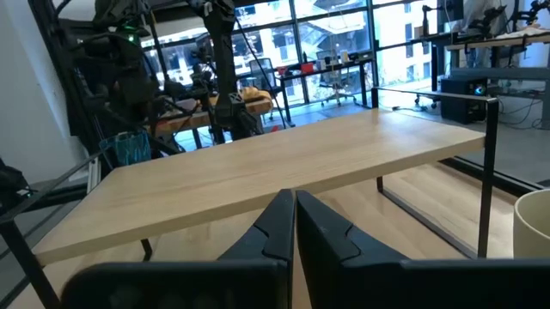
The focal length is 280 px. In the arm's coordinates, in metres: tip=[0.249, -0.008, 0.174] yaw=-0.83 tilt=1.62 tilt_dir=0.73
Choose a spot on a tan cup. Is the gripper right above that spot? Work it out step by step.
Tan cup: pixel (531, 211)
Where the gripper would land: (316, 296)
Gap right in the image: about 0.162 m
Gap up in the image: about 0.078 m
Image right, in the arm's axes = (cos(yaw), sin(yaw)) = (cos(-0.83), sin(-0.83)) = (0.675, -0.738)
Image up, in the arm's axes = (-sin(yaw), cos(yaw)) = (0.738, 0.675)
Move = gap right * image right + gap up * image up = 0.162 * (0.675, -0.738) + 0.078 * (0.738, 0.675) = (0.167, -0.067) m
New position = tip + move = (0.249, -0.008) + (0.167, -0.067) = (0.416, -0.075) m
Length of the move = sqrt(0.167^2 + (-0.067)^2) = 0.180 m
Lined up (within 0.02 m)? 0.180 >= 0.02, so no
